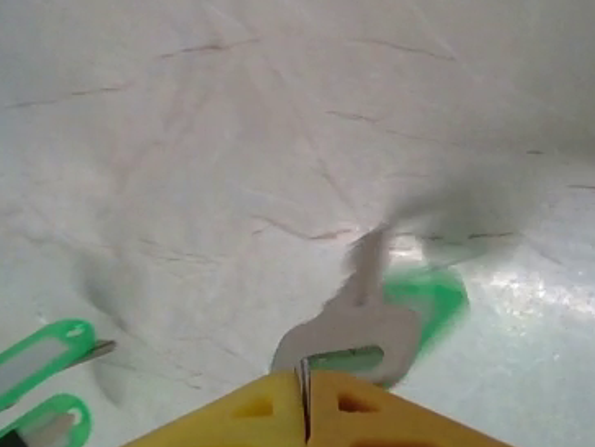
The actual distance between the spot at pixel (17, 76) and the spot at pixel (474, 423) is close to 17.7 centimeters.
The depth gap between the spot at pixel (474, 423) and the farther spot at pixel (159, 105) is 2.4 centimeters.
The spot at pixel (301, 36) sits 14.0 centimeters from the camera.
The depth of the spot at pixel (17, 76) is 21.3 centimeters.
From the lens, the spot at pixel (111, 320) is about 23.2 centimeters away.
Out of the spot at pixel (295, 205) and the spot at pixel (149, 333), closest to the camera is the spot at pixel (295, 205).
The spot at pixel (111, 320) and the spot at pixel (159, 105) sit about 9.1 centimeters from each other.
